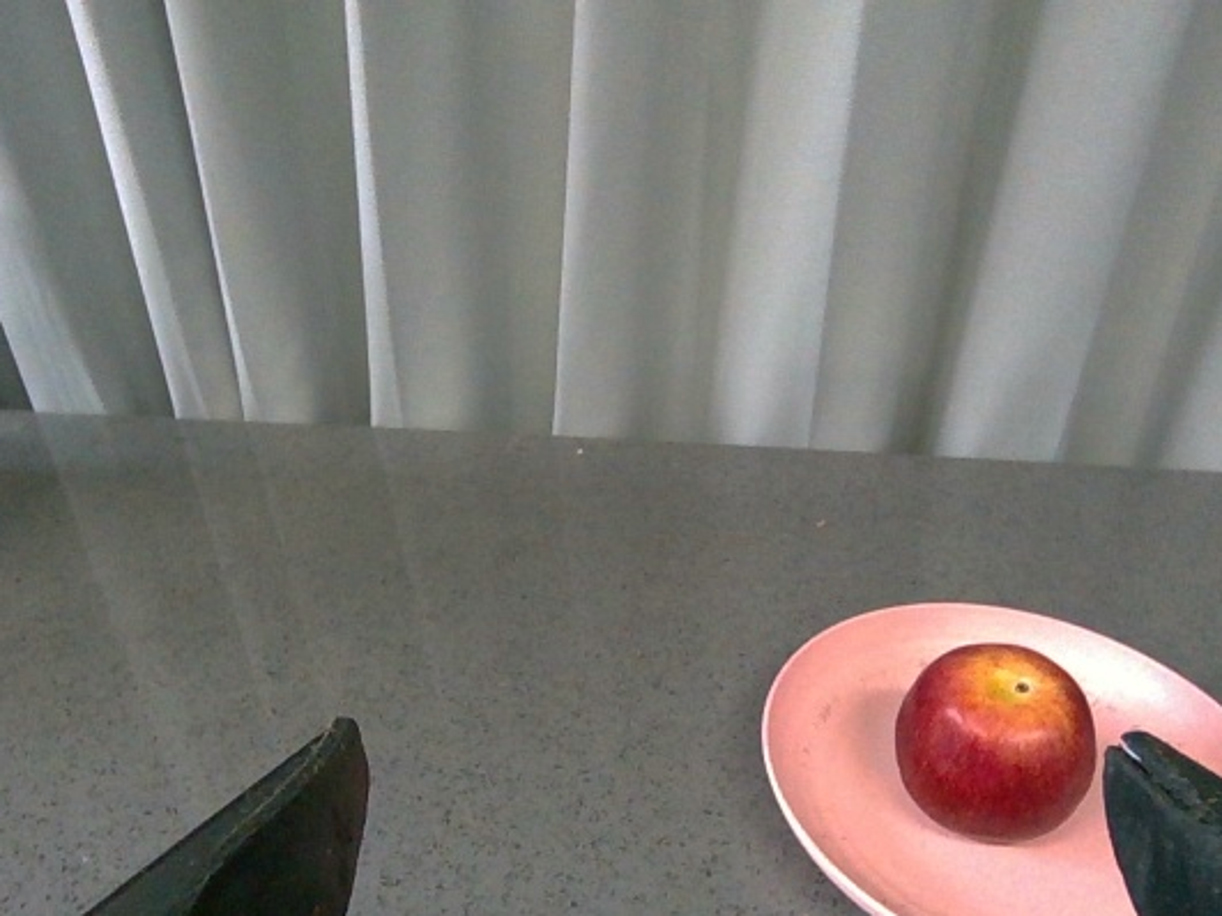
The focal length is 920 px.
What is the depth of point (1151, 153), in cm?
61.4
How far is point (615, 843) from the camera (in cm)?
39.0
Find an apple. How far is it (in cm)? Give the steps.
Position in the image: (995, 723)
Edges: (896, 742), (1094, 742)
Size in the image = 1094 - 896 = 198 px
Actual size ≈ 7.7 cm
Distance from the camera = focal length · actual size / size in the image = 920 · 7.7 / 198 = 35.8 cm
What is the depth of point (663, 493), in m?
0.676
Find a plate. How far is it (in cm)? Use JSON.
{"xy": [974, 891], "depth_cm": 36.5}
